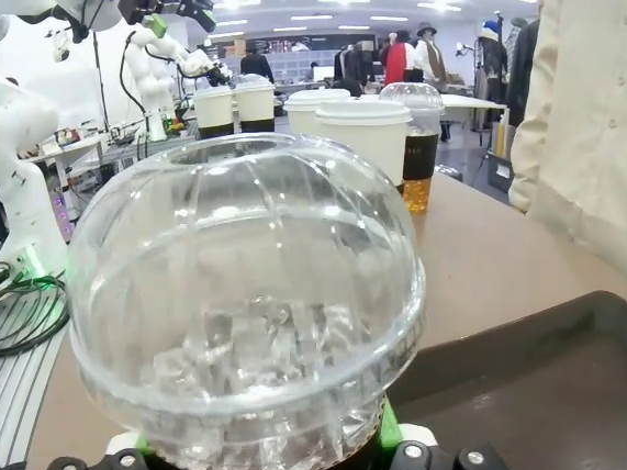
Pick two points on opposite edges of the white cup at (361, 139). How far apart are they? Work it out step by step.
Actual span ≈ 7.6 cm
Opposite edges: (319, 134), (404, 144)
Span in pixels = √((404 − 319)² + (144 − 134)²) = 86 px
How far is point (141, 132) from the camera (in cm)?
220.0
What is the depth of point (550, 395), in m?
0.231
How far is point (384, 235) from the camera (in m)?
0.087
